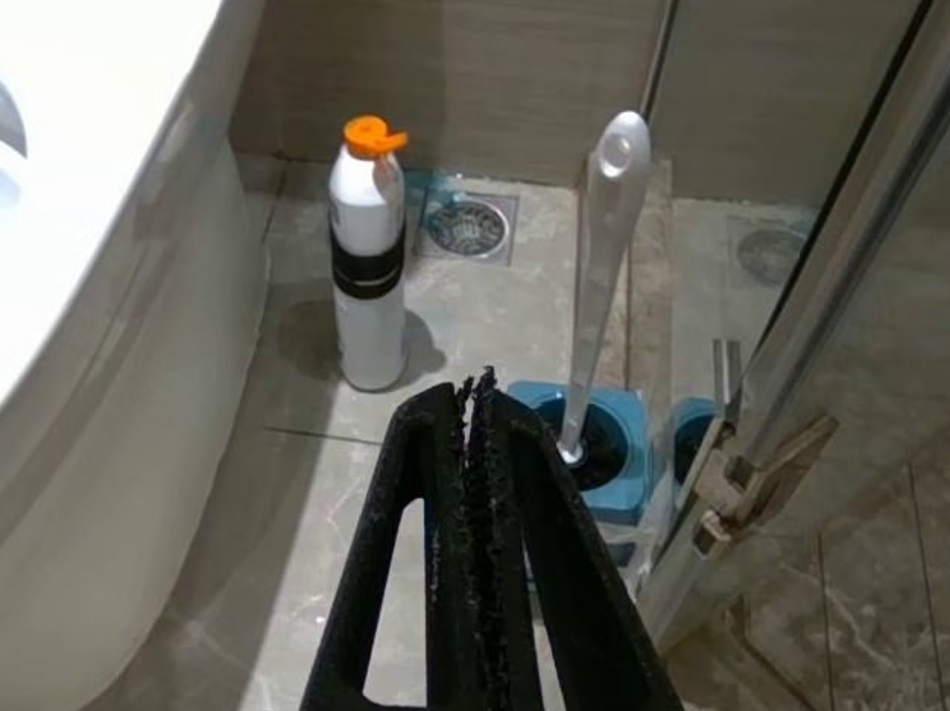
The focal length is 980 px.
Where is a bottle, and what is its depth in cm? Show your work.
Position in the image: (367, 262)
Opposite edges: (329, 252), (405, 252)
Size in pixels = 405 - 329 = 76 px
Actual size ~ 6.1 cm
Distance from the camera = focal length * actual size / size in pixels = 980 * 6.1 / 76 = 78.7 cm
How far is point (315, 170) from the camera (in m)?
1.08
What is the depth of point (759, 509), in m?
0.49
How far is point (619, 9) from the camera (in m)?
0.87
